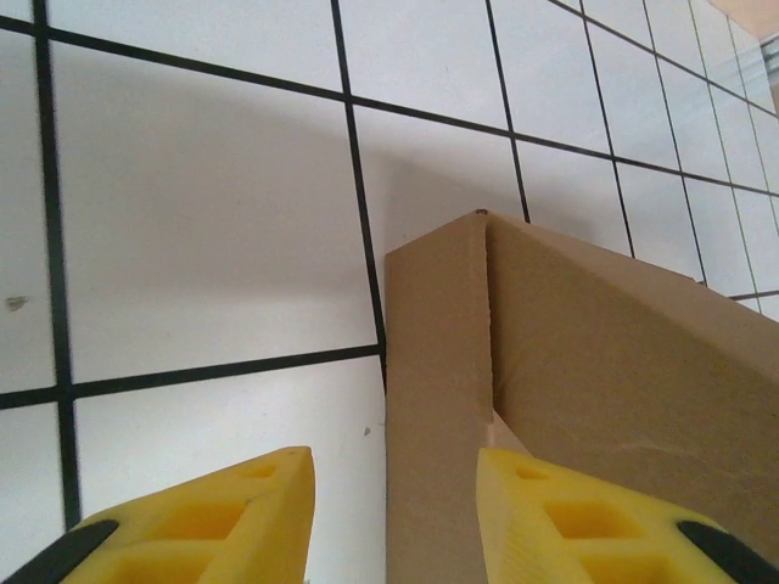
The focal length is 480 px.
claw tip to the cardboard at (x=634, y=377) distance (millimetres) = 60
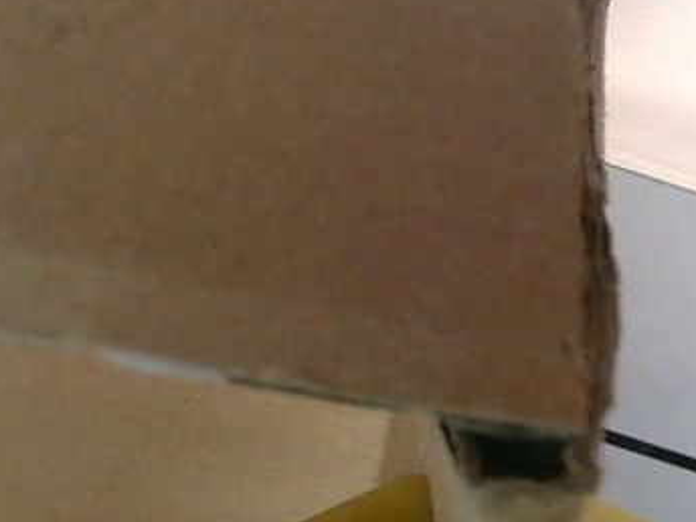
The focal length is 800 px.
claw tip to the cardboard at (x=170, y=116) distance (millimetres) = 59
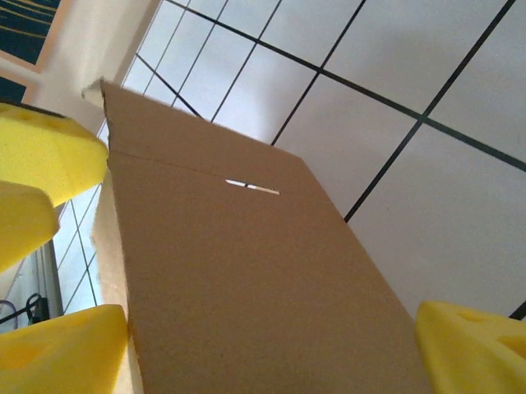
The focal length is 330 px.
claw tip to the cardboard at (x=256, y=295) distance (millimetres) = 26
